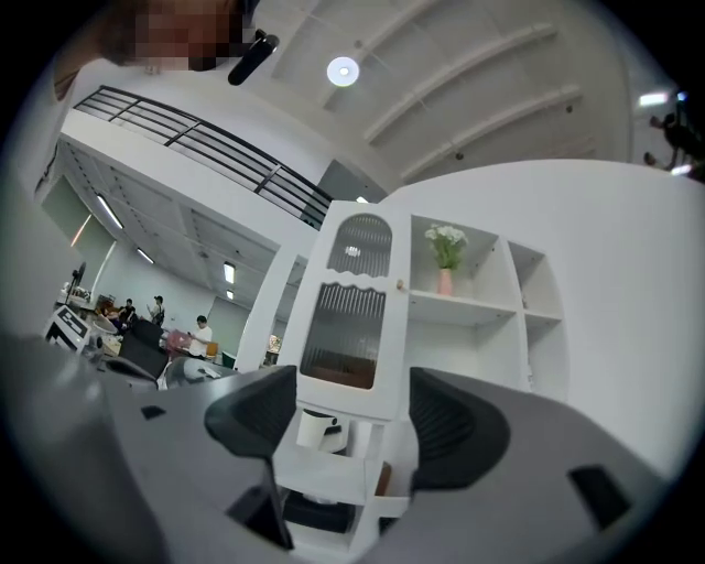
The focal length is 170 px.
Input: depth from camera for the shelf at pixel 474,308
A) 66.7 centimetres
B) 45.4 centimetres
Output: B) 45.4 centimetres
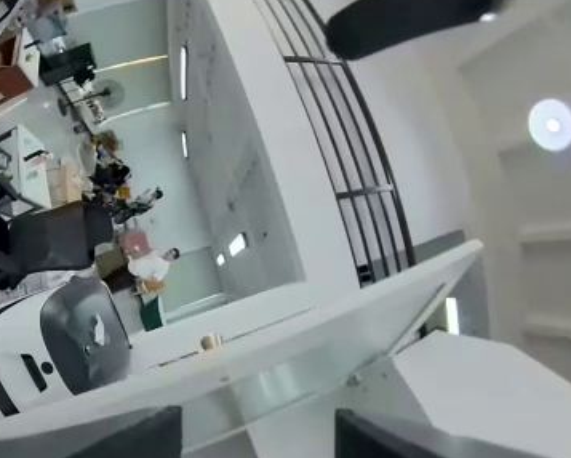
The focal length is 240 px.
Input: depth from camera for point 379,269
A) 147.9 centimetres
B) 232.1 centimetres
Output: B) 232.1 centimetres
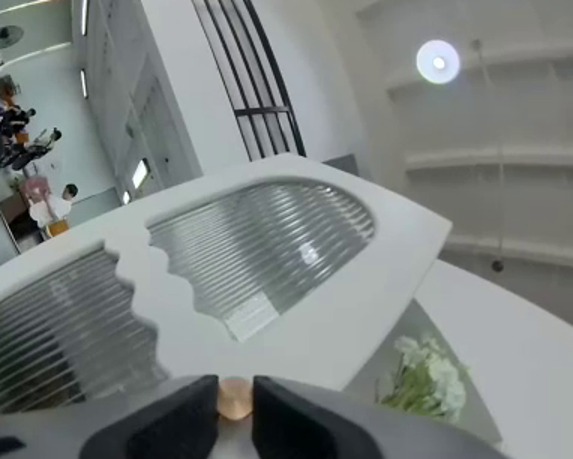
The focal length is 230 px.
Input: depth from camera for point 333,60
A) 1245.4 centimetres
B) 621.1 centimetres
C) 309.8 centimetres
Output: C) 309.8 centimetres
